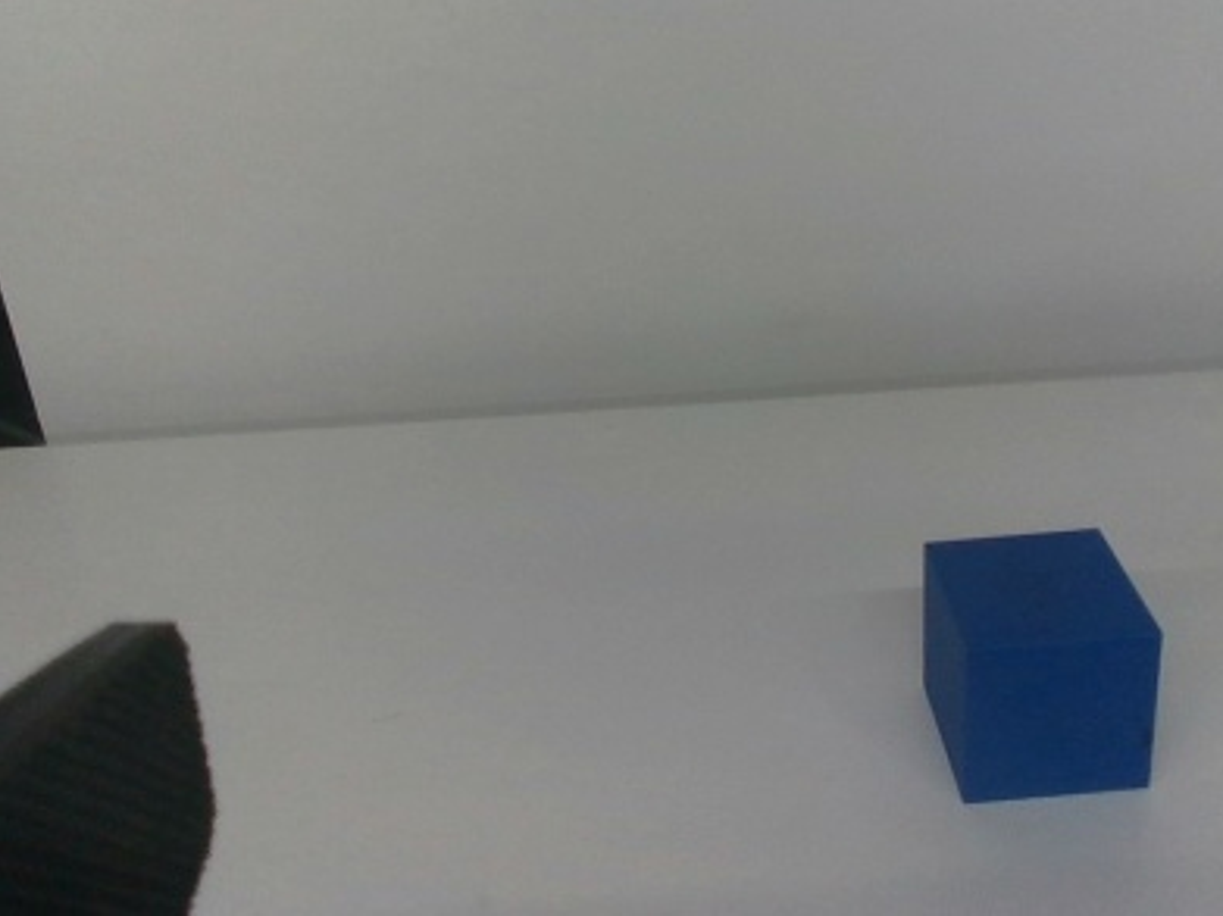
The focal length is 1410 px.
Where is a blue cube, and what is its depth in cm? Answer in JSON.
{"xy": [1043, 629], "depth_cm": 35.8}
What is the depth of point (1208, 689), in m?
0.413
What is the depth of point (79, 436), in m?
0.638
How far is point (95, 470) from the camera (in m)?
0.574
